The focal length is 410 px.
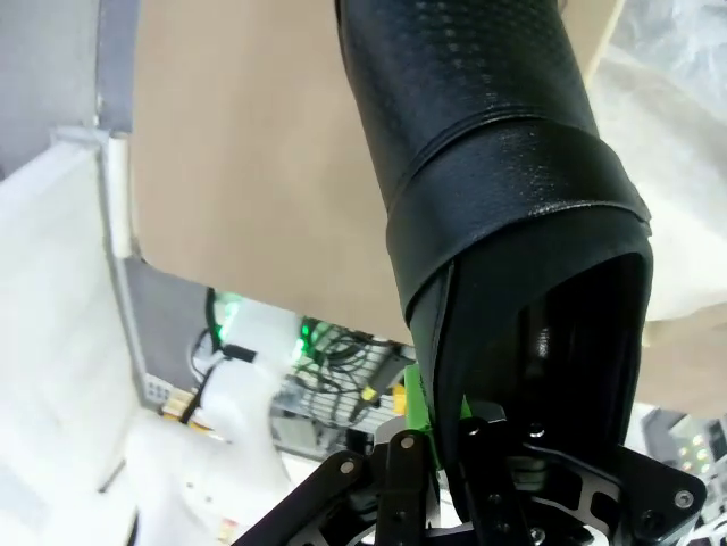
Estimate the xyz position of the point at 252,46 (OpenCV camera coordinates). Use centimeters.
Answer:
(-11.4, -23.8, 36.4)

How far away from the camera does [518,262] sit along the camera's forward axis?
0.078 m

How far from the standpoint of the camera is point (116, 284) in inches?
77.23

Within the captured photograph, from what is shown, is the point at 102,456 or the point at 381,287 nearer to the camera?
the point at 381,287

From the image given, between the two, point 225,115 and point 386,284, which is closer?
point 225,115

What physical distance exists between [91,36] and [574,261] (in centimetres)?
182.5

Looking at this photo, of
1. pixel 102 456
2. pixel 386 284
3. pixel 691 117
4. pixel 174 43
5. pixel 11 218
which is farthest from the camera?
pixel 102 456

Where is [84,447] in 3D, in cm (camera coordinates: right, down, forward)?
(-165.0, 98.9, 189.0)

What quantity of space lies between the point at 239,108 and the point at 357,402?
2.259 feet

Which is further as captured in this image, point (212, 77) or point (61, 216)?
point (61, 216)

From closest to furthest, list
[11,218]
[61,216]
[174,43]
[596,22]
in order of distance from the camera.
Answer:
1. [596,22]
2. [174,43]
3. [11,218]
4. [61,216]

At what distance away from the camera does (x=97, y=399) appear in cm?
201.1

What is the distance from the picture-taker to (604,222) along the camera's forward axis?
0.251 feet

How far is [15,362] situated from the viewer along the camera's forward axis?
1251 millimetres

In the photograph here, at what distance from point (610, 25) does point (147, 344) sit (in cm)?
279.2

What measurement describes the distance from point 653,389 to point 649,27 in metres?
0.616

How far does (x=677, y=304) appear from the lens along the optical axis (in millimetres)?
402

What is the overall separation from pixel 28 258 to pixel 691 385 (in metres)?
2.047

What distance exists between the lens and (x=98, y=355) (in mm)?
1946

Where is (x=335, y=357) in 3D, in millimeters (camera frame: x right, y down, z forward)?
(-56, 151, 786)

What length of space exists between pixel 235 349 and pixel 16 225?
47.08 inches

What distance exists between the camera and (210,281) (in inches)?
23.51

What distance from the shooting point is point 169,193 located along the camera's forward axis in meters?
0.503
